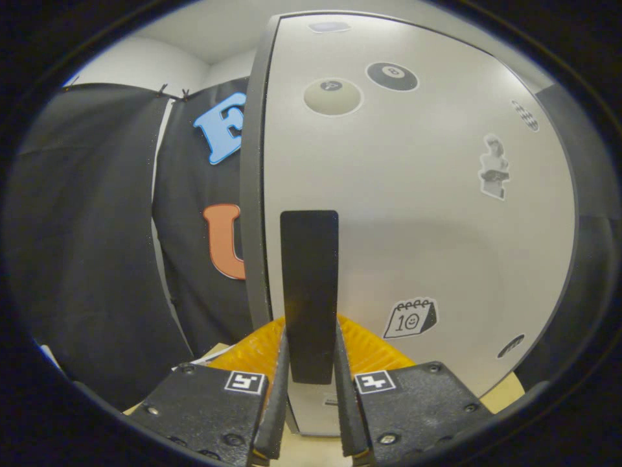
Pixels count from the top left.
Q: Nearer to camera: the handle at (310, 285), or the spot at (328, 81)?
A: the handle at (310, 285)
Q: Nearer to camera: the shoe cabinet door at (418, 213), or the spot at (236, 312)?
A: the shoe cabinet door at (418, 213)
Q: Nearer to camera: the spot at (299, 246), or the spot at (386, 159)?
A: the spot at (299, 246)
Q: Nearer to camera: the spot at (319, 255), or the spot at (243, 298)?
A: the spot at (319, 255)
